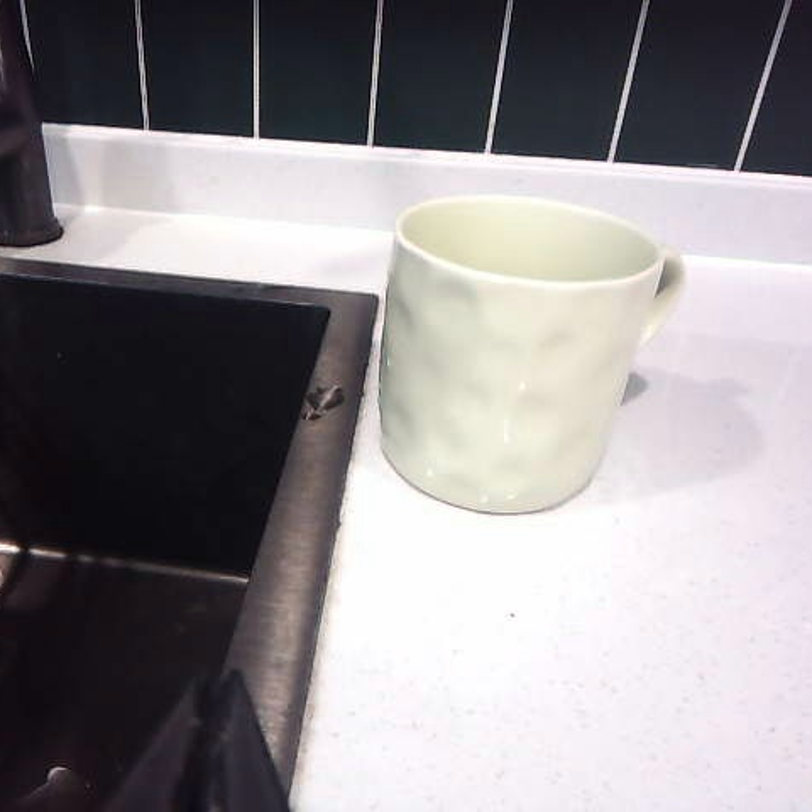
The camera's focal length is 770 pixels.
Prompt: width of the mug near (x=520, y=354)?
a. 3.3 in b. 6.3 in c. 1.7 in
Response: a.

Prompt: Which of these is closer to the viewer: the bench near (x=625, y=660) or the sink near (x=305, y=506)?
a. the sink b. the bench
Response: b.

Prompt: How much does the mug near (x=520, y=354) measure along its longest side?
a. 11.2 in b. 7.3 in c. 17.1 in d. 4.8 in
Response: d.

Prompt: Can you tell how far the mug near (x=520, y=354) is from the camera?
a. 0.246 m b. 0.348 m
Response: a.

